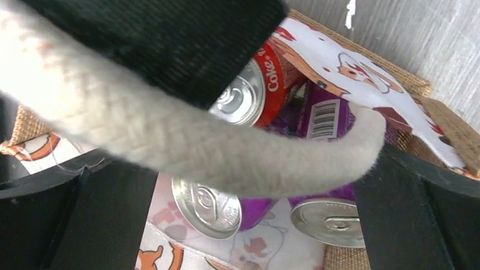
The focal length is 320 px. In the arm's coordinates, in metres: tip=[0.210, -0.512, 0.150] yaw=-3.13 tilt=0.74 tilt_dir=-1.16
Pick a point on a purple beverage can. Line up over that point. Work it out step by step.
Purple beverage can: at (214, 212)
Going straight down, the gripper lands at: (270, 115)
Offset right in the picture ~ -0.034 m
Offset up in the picture ~ -0.065 m
Picture right, in the arm's axes = (cos(yaw), sin(yaw)) = (cos(-3.13), sin(-3.13)) = (-1.000, -0.012)
Picture up, in the arm's axes = (-sin(yaw), cos(yaw)) = (0.012, -1.000)
Move = offset right * picture right + offset up * picture up = -0.034 * (-1.000, -0.012) + (-0.065) * (0.012, -1.000) = (0.033, 0.065) m
Goal = tip + move = (0.210, -0.512) + (0.033, 0.065) = (0.243, -0.447) m
Length of the move = sqrt(0.033**2 + 0.065**2) = 0.073 m
Lined up already (within 0.02 m)? 0.073 >= 0.02, so no
